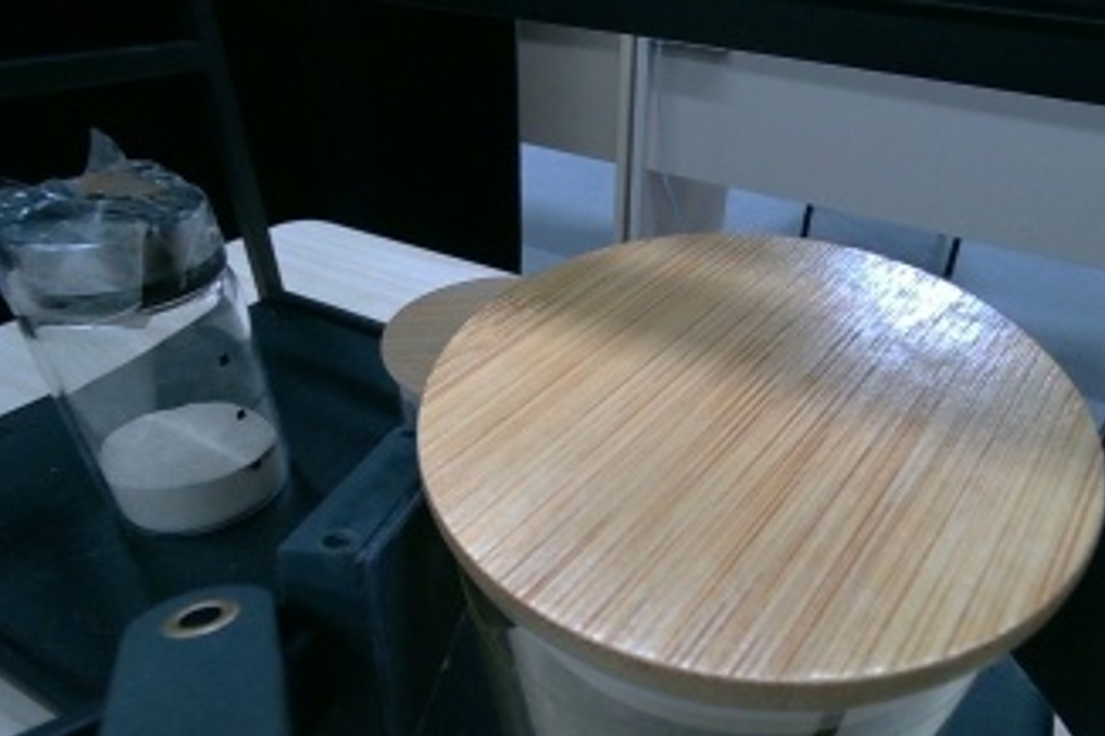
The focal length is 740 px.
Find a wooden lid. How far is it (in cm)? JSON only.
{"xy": [764, 466], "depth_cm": 5.9}
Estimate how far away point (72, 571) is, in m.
0.236
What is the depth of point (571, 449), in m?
0.060
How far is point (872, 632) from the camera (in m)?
0.048
